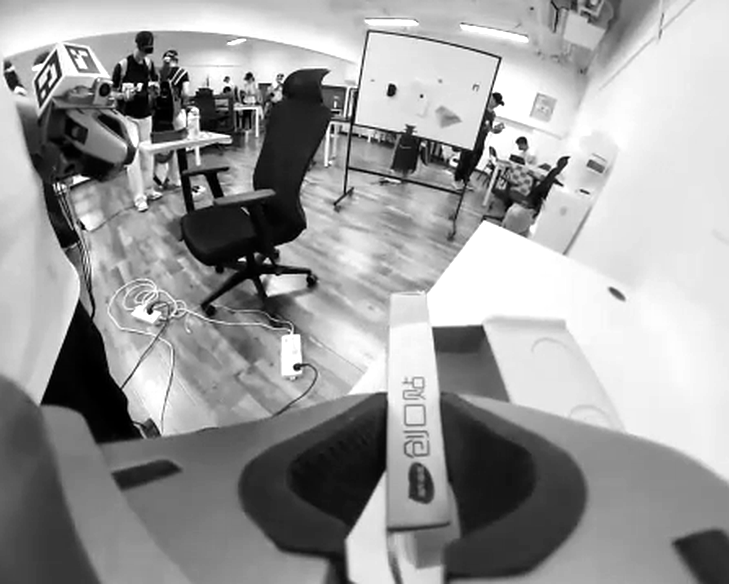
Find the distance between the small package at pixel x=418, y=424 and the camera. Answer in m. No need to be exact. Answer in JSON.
{"value_m": 0.1}
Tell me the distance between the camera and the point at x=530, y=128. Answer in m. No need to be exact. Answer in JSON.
{"value_m": 3.6}
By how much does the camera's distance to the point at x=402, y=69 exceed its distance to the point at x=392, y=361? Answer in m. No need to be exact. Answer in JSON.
{"value_m": 1.5}
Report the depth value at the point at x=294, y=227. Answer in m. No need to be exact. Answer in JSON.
{"value_m": 1.2}
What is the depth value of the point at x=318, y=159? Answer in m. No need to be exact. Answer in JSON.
{"value_m": 3.8}
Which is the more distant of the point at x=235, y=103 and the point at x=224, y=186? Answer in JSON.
{"value": "point at x=235, y=103"}
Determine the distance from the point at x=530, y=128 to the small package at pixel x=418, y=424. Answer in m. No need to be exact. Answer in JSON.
{"value_m": 5.8}
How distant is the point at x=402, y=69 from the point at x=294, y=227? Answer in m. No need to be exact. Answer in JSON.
{"value_m": 1.7}
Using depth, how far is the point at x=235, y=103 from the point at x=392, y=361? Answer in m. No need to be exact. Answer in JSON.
{"value_m": 6.3}
